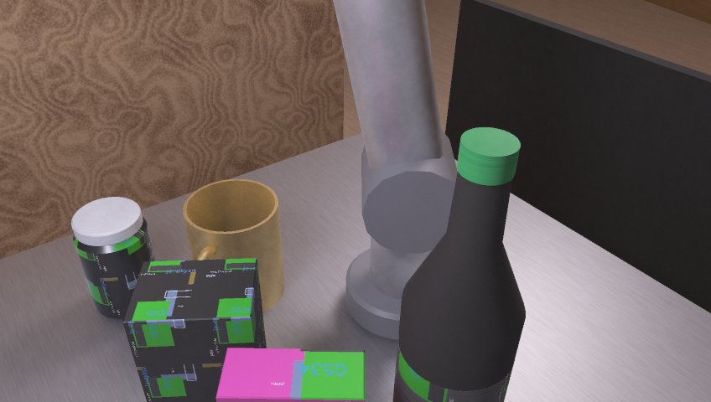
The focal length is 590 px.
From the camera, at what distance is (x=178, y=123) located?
2.940 feet

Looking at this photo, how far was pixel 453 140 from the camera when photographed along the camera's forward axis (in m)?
1.063

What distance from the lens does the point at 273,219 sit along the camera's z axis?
1.854 feet

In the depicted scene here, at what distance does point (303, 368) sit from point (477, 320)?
0.352 ft

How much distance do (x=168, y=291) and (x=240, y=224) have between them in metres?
0.229

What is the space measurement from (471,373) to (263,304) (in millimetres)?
303

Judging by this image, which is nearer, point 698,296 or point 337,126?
point 698,296

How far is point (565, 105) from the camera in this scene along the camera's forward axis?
33.22 inches

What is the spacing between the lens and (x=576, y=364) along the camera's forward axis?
562 mm

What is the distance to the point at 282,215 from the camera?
747mm

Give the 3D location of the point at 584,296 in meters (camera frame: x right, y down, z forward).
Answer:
(0.247, 0.103, 0.637)

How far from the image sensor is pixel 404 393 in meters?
0.390

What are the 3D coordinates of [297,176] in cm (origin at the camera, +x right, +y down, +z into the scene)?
(-8.1, -3.4, 82.2)

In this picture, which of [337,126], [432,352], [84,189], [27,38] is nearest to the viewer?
[432,352]

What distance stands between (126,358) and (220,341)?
20.3 centimetres

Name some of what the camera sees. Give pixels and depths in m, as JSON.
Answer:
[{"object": "mug", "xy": [235, 214], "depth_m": 0.633}, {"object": "bottle", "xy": [465, 288], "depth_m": 0.329}, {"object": "jar", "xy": [111, 250], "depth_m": 0.545}, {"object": "box", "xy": [192, 324], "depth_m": 0.397}]

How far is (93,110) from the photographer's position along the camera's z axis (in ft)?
2.655

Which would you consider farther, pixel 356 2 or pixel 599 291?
pixel 599 291
